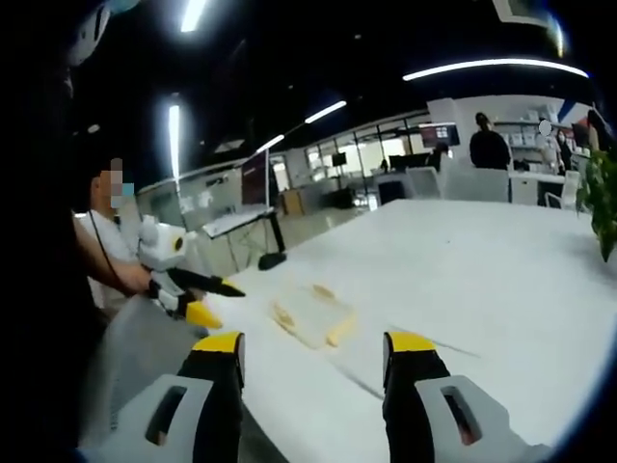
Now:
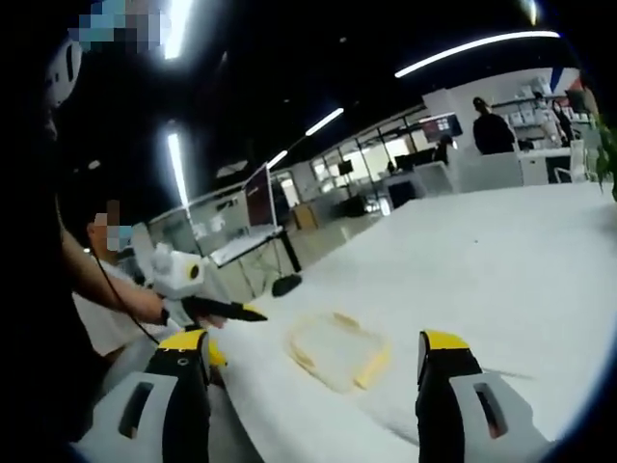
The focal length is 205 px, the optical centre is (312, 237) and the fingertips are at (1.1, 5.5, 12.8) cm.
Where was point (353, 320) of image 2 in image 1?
[330, 292]
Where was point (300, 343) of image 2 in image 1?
[283, 306]
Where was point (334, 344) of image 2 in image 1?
[311, 310]
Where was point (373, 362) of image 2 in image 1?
[344, 326]
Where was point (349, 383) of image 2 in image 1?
[322, 341]
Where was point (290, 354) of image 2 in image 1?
[272, 316]
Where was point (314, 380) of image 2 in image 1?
[292, 338]
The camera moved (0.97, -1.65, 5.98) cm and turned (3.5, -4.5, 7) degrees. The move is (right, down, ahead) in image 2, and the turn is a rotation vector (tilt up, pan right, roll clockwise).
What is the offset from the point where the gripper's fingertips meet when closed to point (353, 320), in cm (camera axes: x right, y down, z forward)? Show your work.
In image 1: (330, 292)
Lens distortion: too large to triangulate
Estimated depth ≈ 30.2 cm
Right of the camera ≈ 6.5 cm
Down from the camera ≈ 13.2 cm
Offset = (right, down, depth) − fingertips = (6.5, 13.2, 30.2) − (1.1, 5.5, 12.8) = (5.4, 7.7, 17.4) cm
If I closed now, would that point be between the fingertips? no
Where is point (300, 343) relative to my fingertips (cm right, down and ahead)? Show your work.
In image 1: (283, 306)
Lens distortion: too large to triangulate
Estimated depth ≈ 33.1 cm
Right of the camera ≈ -2.1 cm
Down from the camera ≈ 19.0 cm
Offset = (right, down, depth) − fingertips = (-2.1, 19.0, 33.1) − (1.1, 5.5, 12.8) = (-3.2, 13.5, 20.3) cm
If I closed now, would that point be between the fingertips? no
